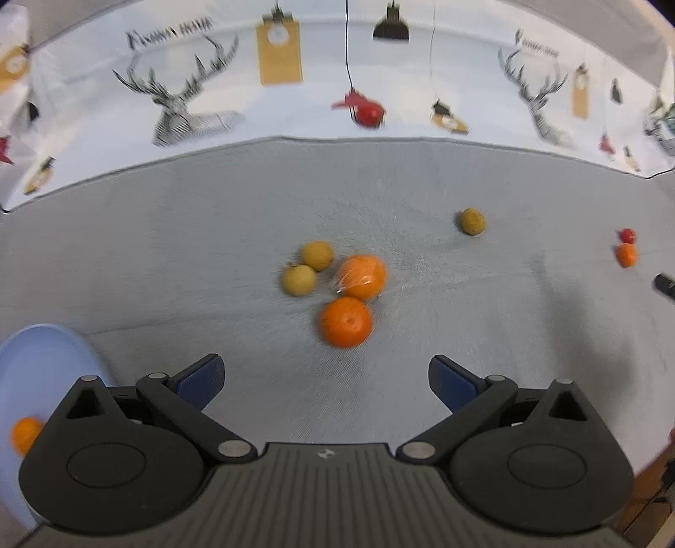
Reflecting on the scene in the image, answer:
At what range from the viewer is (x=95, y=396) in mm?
71

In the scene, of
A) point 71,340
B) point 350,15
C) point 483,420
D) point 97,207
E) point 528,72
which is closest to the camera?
point 483,420

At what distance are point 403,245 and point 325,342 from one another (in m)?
0.113

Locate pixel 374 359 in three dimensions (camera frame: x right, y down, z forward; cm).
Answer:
(3.3, 5.8, 22.6)

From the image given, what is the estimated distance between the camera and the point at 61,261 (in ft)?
0.766

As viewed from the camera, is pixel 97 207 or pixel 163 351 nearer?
pixel 163 351

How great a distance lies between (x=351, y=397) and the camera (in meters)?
0.212

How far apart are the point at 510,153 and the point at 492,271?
0.221m

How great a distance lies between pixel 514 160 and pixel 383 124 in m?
0.191

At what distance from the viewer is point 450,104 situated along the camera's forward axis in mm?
391

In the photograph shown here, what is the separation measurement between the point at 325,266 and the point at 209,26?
36.4cm

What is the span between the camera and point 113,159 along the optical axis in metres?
0.298

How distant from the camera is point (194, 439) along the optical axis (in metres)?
0.061

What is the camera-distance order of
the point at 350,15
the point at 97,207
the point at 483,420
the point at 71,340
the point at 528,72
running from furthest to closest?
the point at 528,72, the point at 350,15, the point at 97,207, the point at 71,340, the point at 483,420

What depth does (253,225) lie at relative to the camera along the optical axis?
0.270 meters

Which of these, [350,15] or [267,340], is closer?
[267,340]

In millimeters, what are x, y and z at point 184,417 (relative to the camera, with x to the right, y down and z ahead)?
(-38, 35, 69)

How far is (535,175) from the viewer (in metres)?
0.351

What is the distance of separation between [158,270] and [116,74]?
0.331m

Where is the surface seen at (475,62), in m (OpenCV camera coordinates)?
(0.231, -0.350, 0.369)

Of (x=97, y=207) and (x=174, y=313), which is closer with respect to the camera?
(x=174, y=313)

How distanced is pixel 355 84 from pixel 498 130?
0.224 metres

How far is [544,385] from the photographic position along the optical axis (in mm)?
222
